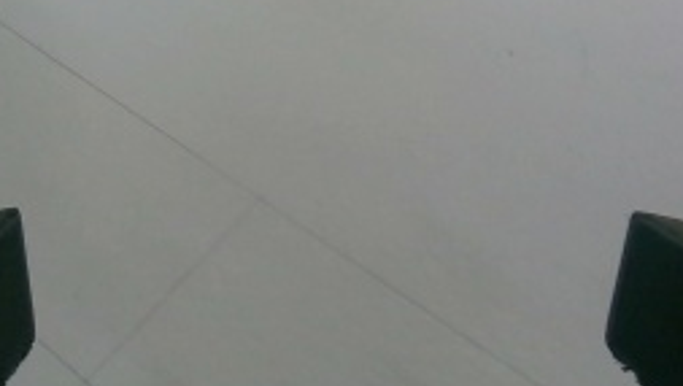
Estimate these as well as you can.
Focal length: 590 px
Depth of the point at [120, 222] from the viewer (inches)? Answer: approx. 8.4 in
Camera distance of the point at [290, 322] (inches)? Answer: approx. 8.0 in
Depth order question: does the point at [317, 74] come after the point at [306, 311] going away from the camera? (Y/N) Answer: Y
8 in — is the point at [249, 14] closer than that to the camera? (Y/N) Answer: N
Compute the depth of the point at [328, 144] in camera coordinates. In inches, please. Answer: approx. 9.9 in
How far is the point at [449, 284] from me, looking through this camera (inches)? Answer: approx. 8.8 in
